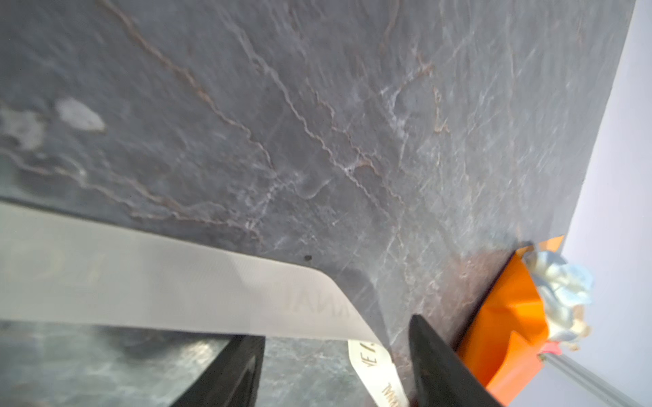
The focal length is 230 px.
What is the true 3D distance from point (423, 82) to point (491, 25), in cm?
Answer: The direct distance between point (423, 82) and point (491, 25) works out to 5.4 cm.
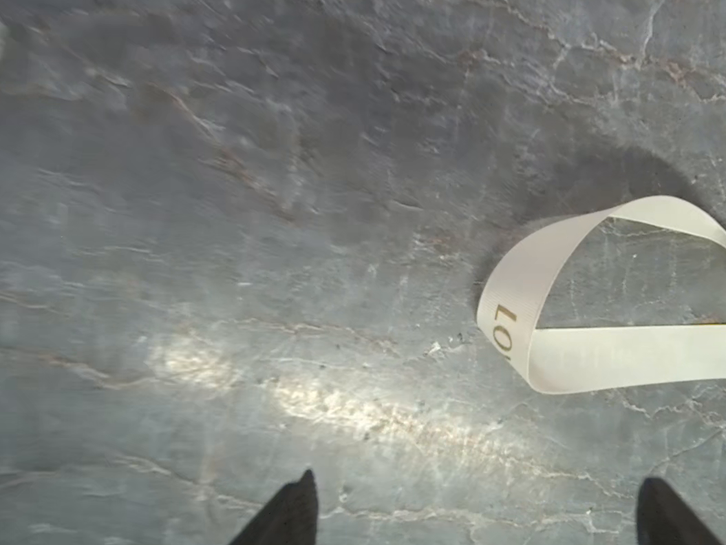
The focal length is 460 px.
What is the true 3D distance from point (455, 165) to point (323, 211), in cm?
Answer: The direct distance between point (455, 165) and point (323, 211) works out to 5.0 cm.
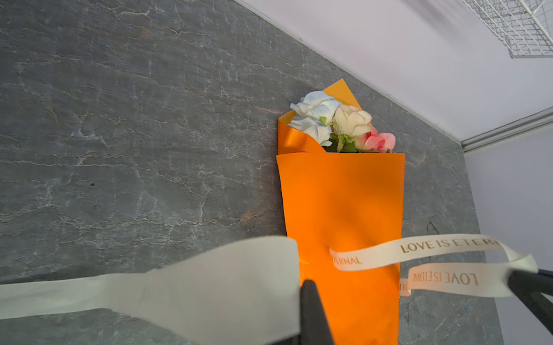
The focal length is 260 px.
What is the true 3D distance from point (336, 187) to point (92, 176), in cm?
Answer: The direct distance between point (336, 187) and point (92, 176) works out to 31.8 cm.
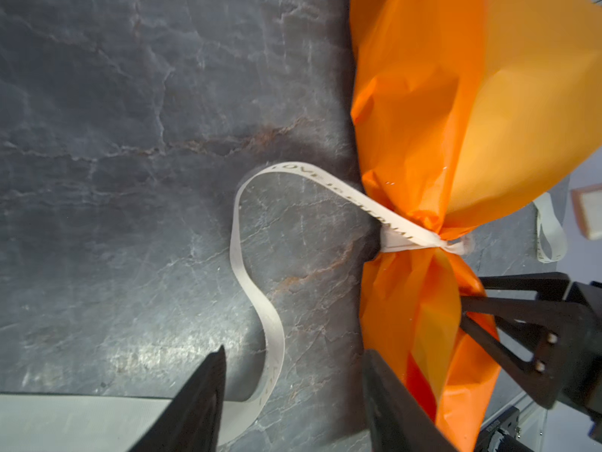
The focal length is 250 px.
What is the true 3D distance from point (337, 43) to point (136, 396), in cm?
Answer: The direct distance between point (337, 43) and point (136, 396) works out to 25.9 cm.
